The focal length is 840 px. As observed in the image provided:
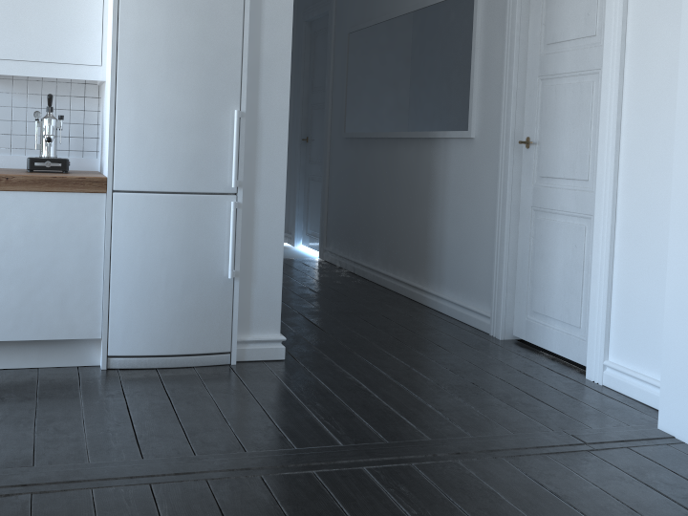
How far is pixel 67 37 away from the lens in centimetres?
388

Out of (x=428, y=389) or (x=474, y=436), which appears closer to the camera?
(x=474, y=436)

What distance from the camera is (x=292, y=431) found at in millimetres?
3175

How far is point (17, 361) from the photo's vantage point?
3788 mm

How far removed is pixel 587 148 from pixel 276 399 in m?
1.99

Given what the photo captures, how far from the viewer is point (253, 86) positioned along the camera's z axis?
3971mm

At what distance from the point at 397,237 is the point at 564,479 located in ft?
11.8

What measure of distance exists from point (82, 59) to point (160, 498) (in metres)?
2.28

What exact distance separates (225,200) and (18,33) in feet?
4.09

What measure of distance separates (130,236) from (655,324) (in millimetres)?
2338

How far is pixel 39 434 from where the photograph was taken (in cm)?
299

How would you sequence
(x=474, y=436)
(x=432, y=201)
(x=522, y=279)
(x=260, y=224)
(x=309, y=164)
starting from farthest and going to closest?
(x=309, y=164), (x=432, y=201), (x=522, y=279), (x=260, y=224), (x=474, y=436)

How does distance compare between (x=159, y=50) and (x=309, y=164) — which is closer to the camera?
(x=159, y=50)

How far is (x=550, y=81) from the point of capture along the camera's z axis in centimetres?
452

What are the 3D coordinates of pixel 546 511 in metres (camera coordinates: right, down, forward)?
(0.60, 0.75, 2.61)

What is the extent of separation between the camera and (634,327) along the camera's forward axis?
12.7 feet

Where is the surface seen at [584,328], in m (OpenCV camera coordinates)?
(1.19, 0.34, 4.30)

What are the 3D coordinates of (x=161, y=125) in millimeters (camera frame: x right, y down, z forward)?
(-828, -601, 3759)

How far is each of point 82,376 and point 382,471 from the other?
1.57 metres

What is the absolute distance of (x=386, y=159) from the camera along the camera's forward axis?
21.4ft

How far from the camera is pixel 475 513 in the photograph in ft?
8.41

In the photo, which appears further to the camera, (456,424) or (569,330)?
(569,330)

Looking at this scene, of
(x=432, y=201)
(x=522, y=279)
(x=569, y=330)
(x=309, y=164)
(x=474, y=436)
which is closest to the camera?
(x=474, y=436)
